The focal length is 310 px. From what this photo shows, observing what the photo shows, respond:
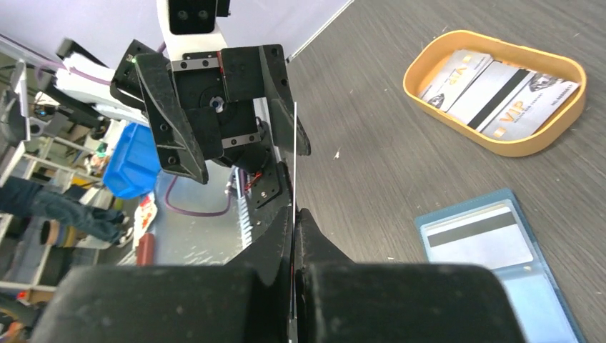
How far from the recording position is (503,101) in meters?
0.339

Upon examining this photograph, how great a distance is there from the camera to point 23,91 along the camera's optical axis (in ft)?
2.103

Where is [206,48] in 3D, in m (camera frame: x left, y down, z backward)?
(0.087, -0.119, -0.290)

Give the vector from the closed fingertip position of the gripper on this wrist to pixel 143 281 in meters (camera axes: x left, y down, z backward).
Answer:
(0.014, -0.007, 0.117)

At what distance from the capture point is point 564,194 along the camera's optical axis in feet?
0.944

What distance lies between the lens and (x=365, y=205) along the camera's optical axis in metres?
0.432

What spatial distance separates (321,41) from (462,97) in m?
0.377

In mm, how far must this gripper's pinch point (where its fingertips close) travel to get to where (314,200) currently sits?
352

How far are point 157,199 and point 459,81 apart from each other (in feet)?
2.749

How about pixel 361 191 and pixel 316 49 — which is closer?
pixel 361 191

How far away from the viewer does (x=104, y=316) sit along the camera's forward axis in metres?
0.030

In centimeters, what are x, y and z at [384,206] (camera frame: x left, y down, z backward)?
(-11.4, 4.2, -41.0)

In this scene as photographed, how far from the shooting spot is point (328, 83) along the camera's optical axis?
59.1cm

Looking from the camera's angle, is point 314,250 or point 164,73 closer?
point 314,250

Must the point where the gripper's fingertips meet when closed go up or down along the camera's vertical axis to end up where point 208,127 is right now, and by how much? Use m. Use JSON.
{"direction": "up", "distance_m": 0.063}

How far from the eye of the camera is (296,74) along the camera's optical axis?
0.679 m

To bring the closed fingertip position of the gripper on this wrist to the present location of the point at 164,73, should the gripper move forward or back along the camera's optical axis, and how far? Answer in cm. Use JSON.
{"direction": "forward", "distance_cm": 10.2}

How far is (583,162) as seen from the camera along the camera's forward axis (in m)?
0.287

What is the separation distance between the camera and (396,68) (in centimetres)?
48.9

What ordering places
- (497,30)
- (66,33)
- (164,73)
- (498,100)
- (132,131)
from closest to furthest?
(164,73), (498,100), (497,30), (66,33), (132,131)

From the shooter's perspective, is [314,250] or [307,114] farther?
[307,114]

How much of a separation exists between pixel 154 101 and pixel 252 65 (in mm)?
102

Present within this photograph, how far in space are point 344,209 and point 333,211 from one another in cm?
2.0

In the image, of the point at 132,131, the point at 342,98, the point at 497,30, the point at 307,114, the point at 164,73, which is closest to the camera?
the point at 164,73

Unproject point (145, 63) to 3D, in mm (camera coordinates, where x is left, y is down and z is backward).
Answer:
(123, -90, -245)

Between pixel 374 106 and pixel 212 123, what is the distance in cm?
28.8

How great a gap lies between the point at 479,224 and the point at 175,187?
30.26 inches
